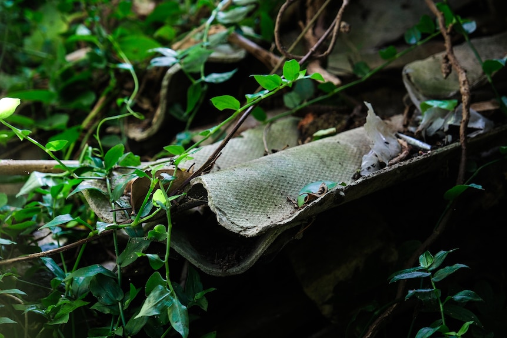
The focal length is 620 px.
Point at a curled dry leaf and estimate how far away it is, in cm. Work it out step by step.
Pixel: (144, 183)
Edges: (126, 194), (190, 171)
Apparent size = sqrt((190 - 126)^2 + (194 - 171)^2) = 68 px
True size: about 6.6 cm
Depth = focal length * true size / apparent size = 620 * 6.6 / 68 = 60.2 cm
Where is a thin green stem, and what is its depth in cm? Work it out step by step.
Pixel: (353, 82)
Edges: (264, 122), (439, 33)
Apparent size = sqrt((439 - 264)^2 + (122 - 33)^2) = 196 px
True size: about 23.1 cm
Depth = focal length * true size / apparent size = 620 * 23.1 / 196 = 73.1 cm
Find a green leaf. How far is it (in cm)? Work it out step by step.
Pixel: (90, 272)
Edges: (63, 278), (113, 273)
Apparent size = sqrt((113 - 63)^2 + (278 - 273)^2) = 50 px
True size: about 4.6 cm
Depth = focal length * true size / apparent size = 620 * 4.6 / 50 = 57.0 cm
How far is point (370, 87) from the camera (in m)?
0.828
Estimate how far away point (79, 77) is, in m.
0.885
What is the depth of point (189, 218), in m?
0.645
